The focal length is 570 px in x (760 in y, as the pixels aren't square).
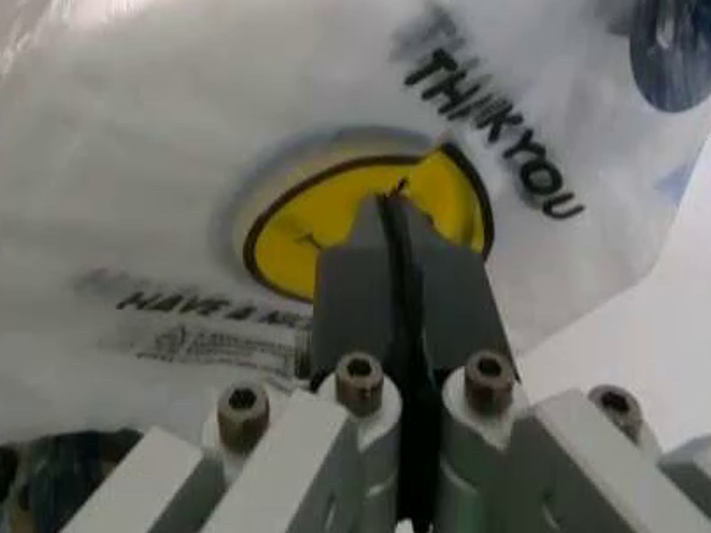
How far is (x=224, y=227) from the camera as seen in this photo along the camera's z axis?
0.812 feet

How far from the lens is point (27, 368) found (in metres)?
0.269

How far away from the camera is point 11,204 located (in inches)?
7.73

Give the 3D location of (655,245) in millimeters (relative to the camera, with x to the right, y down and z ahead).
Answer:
(176, -10, 338)

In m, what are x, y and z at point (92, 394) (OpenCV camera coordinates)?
(-0.146, 0.053, 0.312)

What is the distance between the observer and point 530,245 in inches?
12.81

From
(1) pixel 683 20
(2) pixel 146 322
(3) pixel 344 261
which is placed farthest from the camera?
(2) pixel 146 322

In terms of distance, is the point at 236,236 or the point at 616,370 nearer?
the point at 236,236

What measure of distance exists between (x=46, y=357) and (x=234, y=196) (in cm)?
12.1

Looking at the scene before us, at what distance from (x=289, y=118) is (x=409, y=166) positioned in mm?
67

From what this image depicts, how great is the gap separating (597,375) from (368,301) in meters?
0.441

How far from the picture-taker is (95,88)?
176mm

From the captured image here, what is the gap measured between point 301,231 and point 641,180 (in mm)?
179

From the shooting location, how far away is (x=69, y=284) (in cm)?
24.0

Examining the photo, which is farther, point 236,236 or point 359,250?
point 236,236

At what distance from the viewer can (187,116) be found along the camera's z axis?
0.195 metres

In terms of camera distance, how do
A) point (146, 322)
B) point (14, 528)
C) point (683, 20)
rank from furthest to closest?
point (14, 528), point (146, 322), point (683, 20)

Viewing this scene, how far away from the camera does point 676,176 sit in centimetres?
30.2

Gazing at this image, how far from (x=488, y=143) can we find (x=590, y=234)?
8.7 cm

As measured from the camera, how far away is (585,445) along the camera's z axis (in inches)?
2.72

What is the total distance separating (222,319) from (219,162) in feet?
0.381

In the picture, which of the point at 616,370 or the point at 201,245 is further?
the point at 616,370

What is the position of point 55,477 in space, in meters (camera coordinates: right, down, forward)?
(-0.263, 0.138, 0.494)
